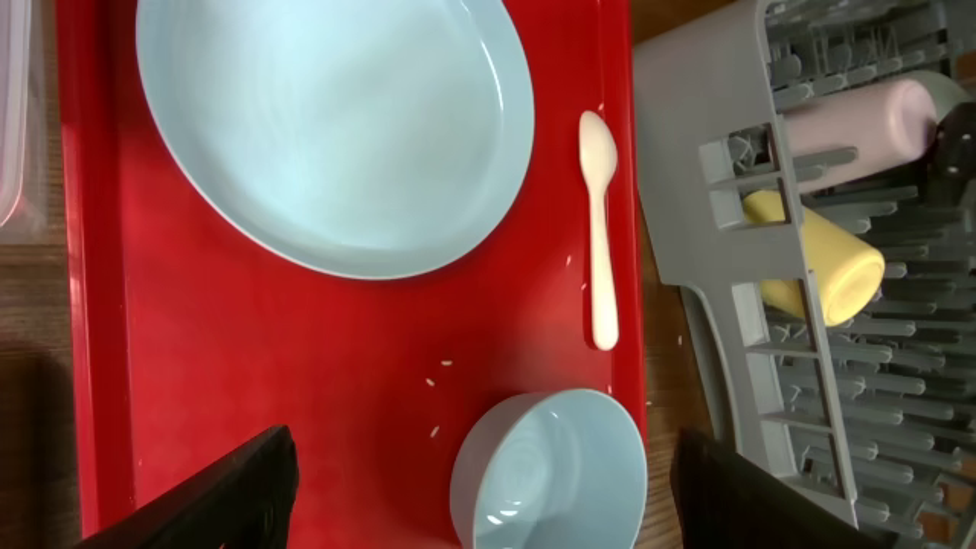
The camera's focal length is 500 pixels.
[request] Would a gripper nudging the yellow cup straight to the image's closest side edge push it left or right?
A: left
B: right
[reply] B
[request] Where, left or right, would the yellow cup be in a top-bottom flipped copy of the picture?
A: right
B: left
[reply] A
